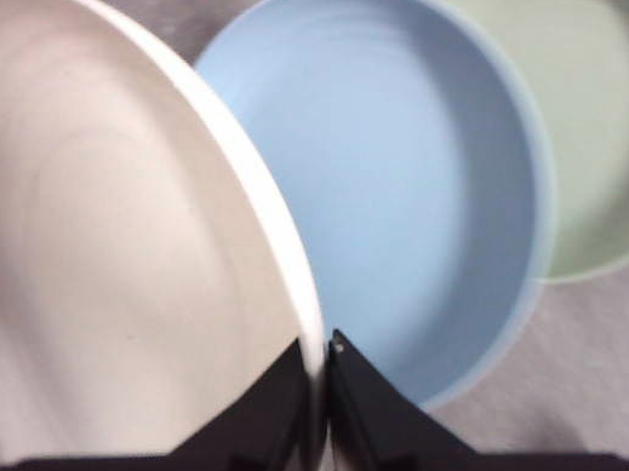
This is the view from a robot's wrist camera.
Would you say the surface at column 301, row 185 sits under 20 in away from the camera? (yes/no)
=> yes
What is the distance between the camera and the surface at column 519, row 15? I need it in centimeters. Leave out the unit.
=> 33.6
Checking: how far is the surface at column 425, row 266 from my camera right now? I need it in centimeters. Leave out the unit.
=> 25.3
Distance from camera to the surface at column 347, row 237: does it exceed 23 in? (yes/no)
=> no
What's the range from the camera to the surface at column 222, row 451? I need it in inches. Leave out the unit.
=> 3.1
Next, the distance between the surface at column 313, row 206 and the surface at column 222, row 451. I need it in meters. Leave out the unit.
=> 0.209
